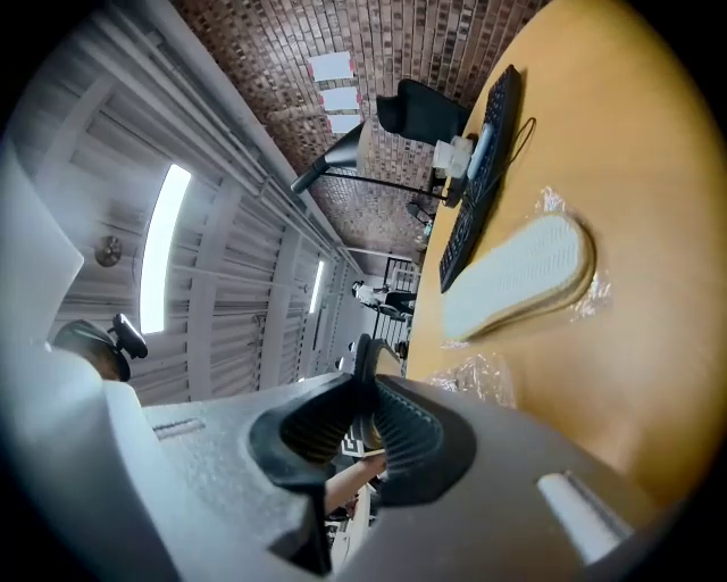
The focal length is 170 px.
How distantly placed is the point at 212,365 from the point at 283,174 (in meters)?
2.97

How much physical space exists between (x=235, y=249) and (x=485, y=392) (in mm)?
2840

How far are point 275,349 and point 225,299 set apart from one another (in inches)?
54.81

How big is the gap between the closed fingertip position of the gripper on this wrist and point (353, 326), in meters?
5.17

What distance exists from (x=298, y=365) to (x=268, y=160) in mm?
4975

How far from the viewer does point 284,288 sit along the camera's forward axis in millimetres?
3032

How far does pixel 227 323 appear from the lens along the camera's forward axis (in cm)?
215.1

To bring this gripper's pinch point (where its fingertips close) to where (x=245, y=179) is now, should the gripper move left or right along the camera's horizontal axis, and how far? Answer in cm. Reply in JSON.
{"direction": "left", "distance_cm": 134.6}

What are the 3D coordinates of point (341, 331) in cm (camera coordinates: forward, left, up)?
(515.5, 74.6, -124.3)

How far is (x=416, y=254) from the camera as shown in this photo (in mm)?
4631

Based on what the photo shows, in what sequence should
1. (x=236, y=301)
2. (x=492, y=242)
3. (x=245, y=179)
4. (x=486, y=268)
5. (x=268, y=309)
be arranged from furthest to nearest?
(x=268, y=309) → (x=236, y=301) → (x=245, y=179) → (x=492, y=242) → (x=486, y=268)

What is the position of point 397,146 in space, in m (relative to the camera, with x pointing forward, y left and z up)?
(1.387, -0.310, 1.434)

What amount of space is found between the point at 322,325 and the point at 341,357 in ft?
3.81

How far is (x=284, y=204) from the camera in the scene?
2316 millimetres

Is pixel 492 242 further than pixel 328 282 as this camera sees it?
No

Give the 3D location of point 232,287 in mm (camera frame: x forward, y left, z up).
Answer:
(2158, 1965, 58)

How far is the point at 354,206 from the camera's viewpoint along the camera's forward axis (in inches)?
110.01

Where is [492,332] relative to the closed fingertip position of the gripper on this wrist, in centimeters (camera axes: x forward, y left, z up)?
(9.4, -18.0, -0.4)

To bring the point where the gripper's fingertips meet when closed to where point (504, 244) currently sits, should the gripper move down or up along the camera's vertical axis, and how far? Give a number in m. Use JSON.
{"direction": "up", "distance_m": 0.105}

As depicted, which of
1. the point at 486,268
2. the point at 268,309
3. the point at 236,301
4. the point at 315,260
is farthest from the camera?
the point at 315,260

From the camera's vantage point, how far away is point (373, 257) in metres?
5.26

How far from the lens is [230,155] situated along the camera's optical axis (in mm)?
1256

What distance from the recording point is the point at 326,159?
41.8 centimetres

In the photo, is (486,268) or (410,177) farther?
(410,177)

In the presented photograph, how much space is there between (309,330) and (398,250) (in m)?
3.42

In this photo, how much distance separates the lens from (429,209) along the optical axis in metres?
2.39

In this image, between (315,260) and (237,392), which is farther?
(315,260)
